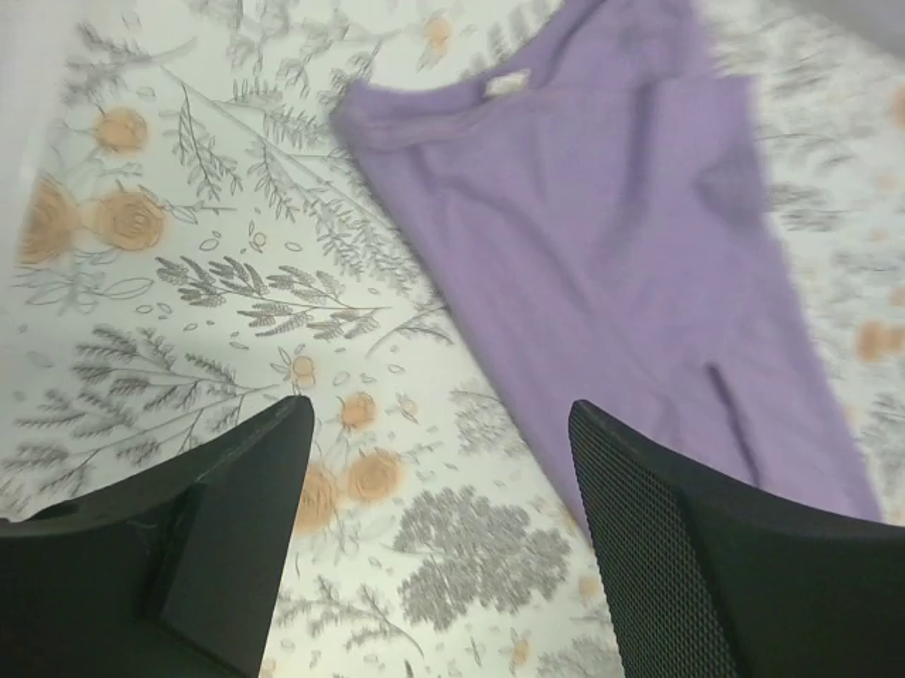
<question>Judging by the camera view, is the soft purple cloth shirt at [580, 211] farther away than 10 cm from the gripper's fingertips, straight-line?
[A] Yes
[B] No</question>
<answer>A</answer>
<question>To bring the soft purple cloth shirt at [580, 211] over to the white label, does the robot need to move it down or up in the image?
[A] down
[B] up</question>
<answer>B</answer>
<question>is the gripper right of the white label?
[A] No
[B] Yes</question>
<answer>A</answer>
